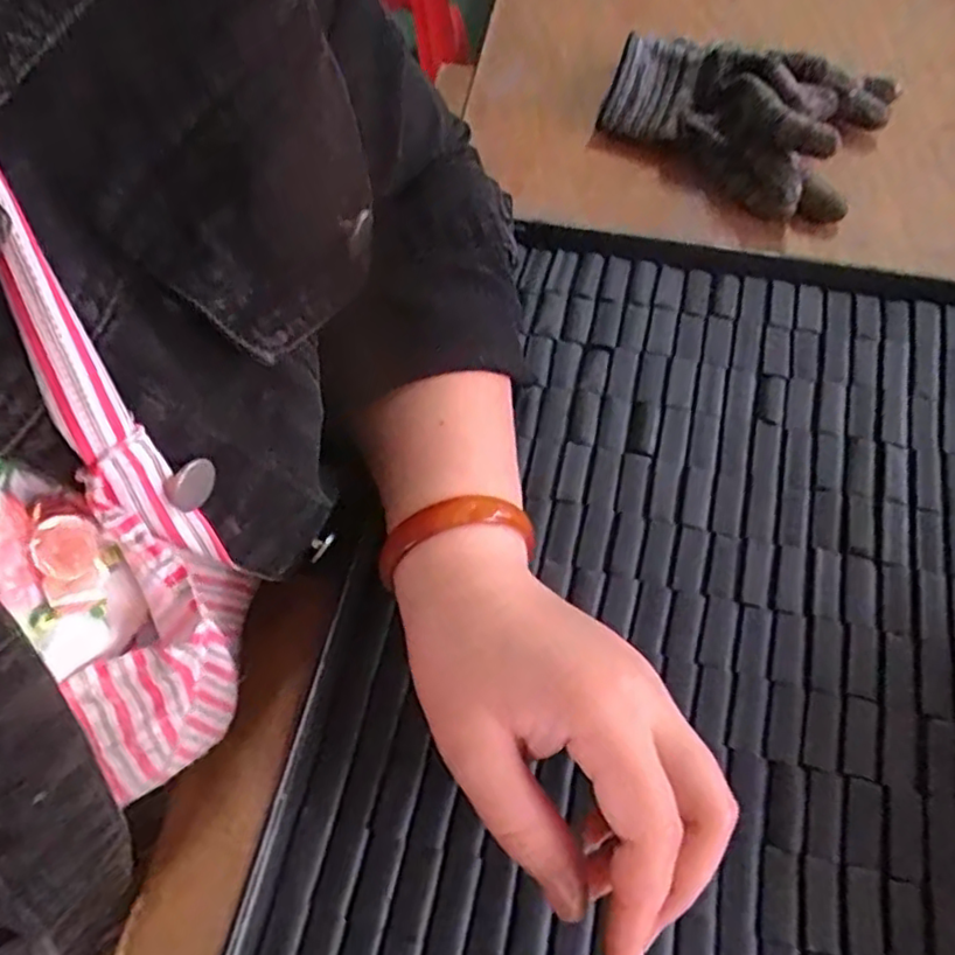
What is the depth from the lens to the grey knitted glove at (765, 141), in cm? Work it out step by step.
Opposite edges: (626, 40), (887, 122)
True size across the view ≈ 16.8 cm
Size in pixels = √((887 - 626)² + (122 - 40)²) = 274 px
Focal length ≈ 730 px
Distance from the camera = focal length · true size / size in pixels = 730 · 16.8 / 274 = 44.8 cm
